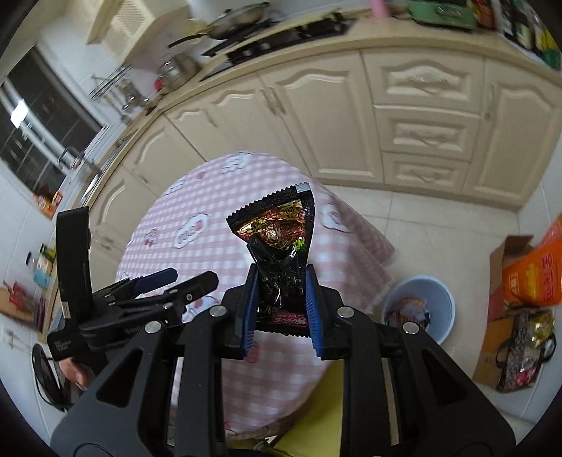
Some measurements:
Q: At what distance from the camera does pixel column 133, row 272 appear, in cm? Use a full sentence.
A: The distance between the lens and pixel column 133, row 272 is 41.6 cm.
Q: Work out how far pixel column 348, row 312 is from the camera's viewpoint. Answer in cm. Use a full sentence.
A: Looking through the camera, pixel column 348, row 312 is about 7.8 cm away.
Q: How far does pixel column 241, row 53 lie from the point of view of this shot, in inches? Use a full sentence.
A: Pixel column 241, row 53 has a depth from the camera of 31.4 in.
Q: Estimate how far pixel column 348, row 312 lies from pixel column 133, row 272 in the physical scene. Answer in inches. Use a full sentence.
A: The distance separating pixel column 133, row 272 and pixel column 348, row 312 is roughly 20.4 in.
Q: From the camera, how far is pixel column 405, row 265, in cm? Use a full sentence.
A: From the viewpoint of this photo, pixel column 405, row 265 is 82.6 cm away.
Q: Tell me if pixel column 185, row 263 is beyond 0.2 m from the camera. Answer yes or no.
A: Yes
